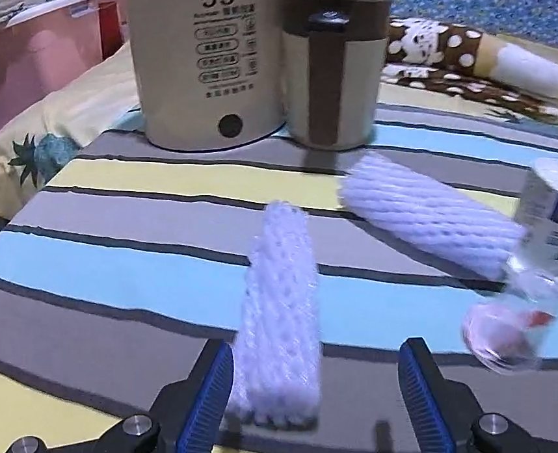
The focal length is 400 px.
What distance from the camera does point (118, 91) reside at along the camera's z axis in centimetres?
63.1

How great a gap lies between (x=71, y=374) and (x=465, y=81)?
729 millimetres

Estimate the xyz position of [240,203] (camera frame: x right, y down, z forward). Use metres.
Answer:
(-0.025, -0.015, 0.265)

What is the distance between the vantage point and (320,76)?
0.245 m

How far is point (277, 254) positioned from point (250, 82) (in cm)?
17.5

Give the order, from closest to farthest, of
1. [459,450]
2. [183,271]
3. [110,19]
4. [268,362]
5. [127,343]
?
[459,450] → [268,362] → [127,343] → [183,271] → [110,19]

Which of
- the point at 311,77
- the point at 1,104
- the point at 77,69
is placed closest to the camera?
the point at 311,77

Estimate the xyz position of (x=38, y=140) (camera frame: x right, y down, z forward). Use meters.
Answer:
(-0.379, -0.137, 0.538)

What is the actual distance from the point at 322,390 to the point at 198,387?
8.2 cm

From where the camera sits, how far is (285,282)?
0.554 ft

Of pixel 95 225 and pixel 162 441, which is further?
pixel 95 225

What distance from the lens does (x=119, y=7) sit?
1232mm

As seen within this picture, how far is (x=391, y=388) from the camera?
0.156 meters

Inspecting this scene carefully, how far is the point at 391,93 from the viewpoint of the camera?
0.637 m

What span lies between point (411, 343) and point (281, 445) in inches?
2.76

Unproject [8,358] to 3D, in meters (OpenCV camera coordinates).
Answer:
(-0.142, 0.065, 0.165)

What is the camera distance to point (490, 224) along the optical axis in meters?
0.190

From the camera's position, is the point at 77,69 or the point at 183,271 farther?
the point at 77,69

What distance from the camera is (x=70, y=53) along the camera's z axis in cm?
87.2

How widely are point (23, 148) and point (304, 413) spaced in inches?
24.26

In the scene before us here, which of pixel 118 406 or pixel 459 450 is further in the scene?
pixel 118 406

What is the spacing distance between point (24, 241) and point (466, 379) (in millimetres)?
279

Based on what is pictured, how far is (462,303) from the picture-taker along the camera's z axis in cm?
19.1
